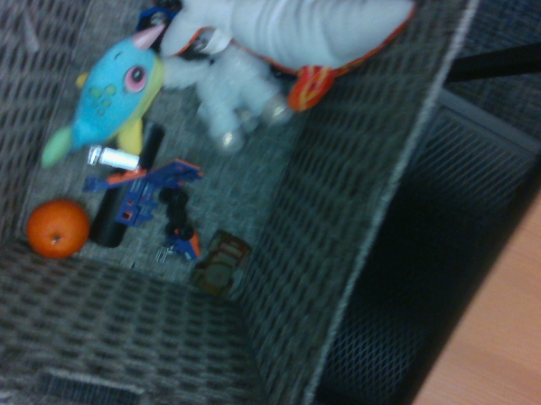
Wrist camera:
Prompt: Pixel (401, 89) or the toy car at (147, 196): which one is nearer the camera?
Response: pixel (401, 89)

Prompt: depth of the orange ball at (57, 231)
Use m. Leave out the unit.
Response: 0.578

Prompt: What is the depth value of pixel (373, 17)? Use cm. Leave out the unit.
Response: 47.2

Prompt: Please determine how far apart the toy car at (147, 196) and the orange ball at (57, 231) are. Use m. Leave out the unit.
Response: 0.100

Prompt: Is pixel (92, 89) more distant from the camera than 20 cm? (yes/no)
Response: yes

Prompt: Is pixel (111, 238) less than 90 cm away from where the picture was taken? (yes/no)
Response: yes

